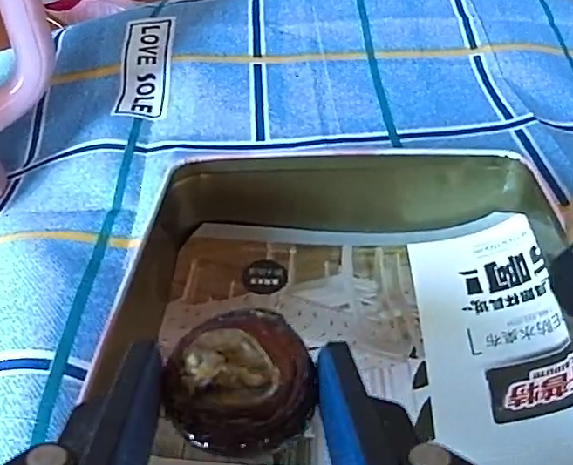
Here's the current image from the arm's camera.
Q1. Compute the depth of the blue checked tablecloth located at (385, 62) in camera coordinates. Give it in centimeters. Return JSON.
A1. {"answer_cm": 34.6}

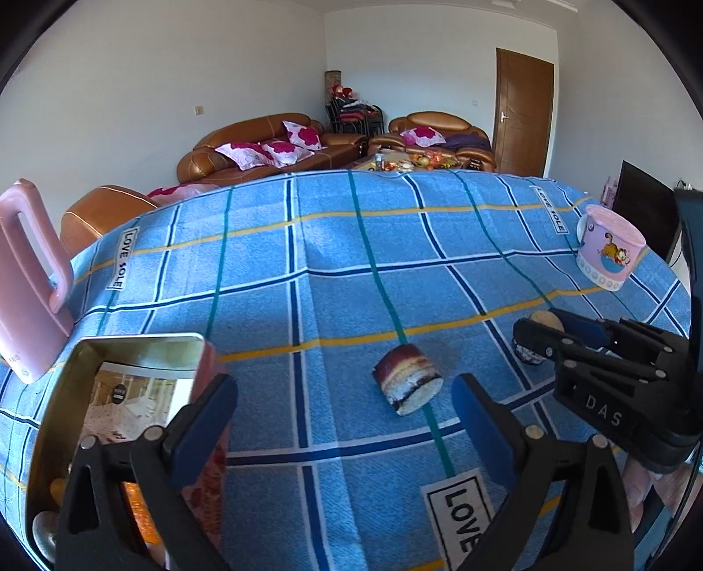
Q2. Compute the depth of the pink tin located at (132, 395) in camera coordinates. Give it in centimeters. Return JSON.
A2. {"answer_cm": 15.4}

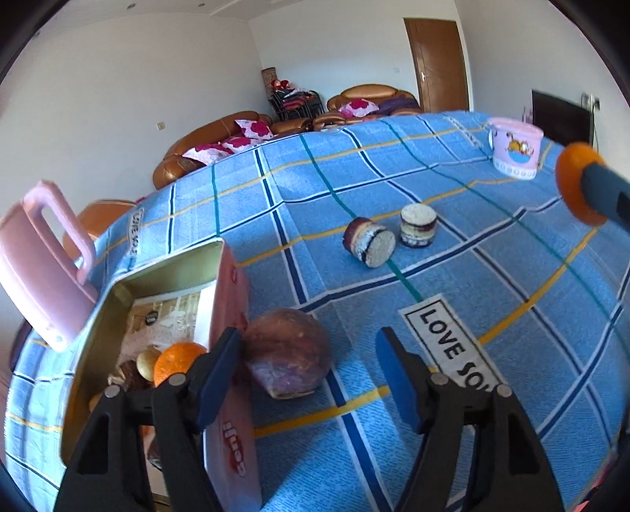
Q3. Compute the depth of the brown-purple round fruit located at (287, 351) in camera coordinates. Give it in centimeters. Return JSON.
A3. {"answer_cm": 11.0}

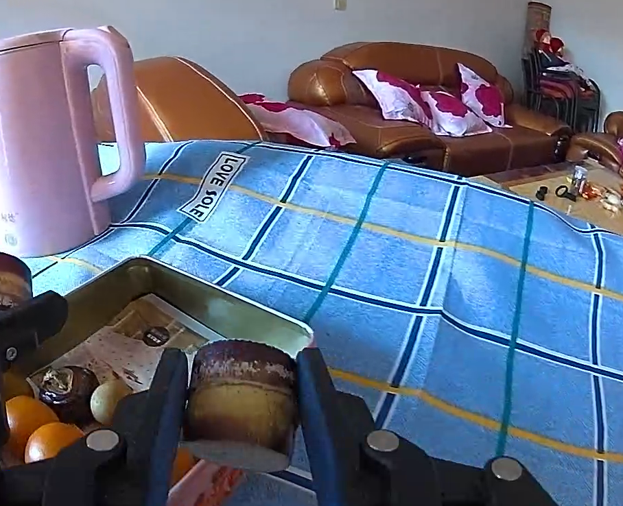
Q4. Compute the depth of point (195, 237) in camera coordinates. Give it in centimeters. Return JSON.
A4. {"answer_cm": 38.2}

